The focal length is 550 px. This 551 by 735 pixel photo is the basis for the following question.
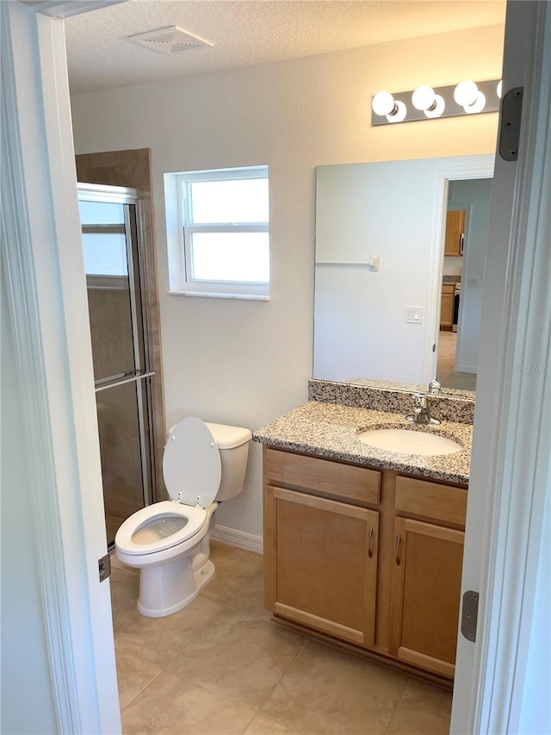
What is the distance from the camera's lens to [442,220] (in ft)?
7.32

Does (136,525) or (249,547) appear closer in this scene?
(136,525)

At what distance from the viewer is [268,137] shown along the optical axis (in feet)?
8.31

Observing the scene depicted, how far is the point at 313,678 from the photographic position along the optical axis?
2182 mm

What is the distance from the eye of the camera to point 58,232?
41.8 inches

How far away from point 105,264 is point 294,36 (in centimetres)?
146

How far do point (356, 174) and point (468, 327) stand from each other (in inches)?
31.5

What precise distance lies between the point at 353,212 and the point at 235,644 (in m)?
1.94

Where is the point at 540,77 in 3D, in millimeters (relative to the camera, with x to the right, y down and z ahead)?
(324, -354, 674)

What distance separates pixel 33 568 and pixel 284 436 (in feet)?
3.71

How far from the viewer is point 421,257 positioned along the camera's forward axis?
7.55ft

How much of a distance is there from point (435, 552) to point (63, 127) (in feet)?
5.70

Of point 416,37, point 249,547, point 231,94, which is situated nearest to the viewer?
point 416,37

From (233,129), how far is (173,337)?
3.68 feet

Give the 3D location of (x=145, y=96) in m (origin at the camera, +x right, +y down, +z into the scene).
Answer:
(-0.67, -1.39, 2.81)

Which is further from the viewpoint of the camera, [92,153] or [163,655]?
[92,153]

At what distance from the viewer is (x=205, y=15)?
6.16 feet

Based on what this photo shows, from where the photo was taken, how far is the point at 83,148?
123 inches

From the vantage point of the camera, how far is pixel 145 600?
2.57 meters

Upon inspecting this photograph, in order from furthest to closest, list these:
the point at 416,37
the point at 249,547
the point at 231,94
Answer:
1. the point at 249,547
2. the point at 231,94
3. the point at 416,37

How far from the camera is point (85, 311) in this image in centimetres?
115

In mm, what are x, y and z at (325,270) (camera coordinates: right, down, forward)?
(229, -439, 2506)

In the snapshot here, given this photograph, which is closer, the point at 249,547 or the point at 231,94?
the point at 231,94
